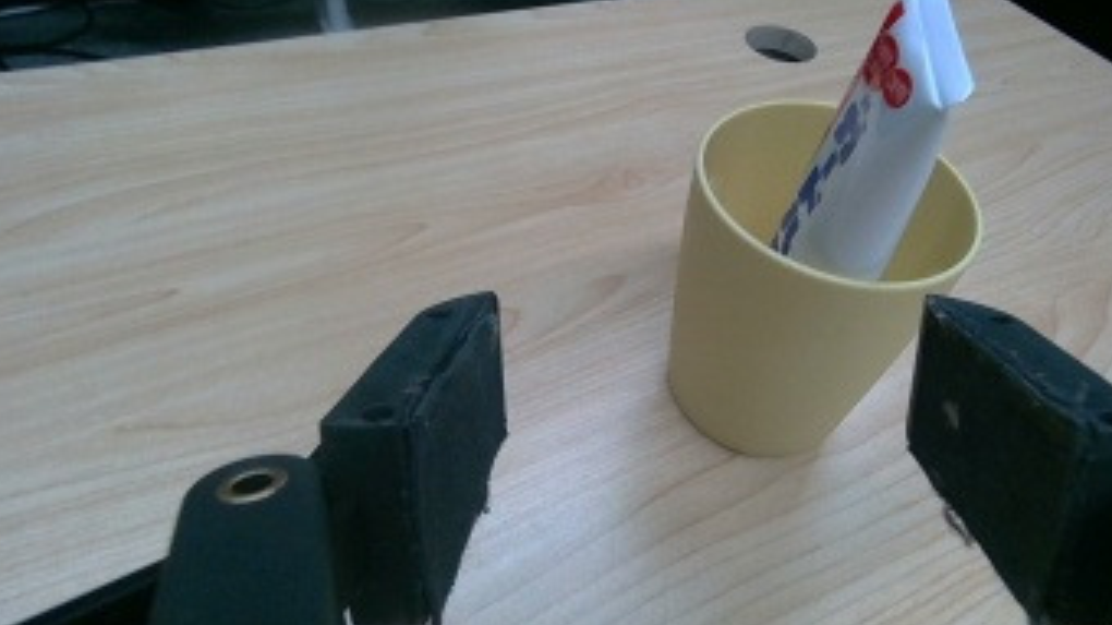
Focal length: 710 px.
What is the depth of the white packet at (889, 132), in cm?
16.5
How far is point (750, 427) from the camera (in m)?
0.245
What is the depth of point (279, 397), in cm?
24.9
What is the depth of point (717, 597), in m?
0.225
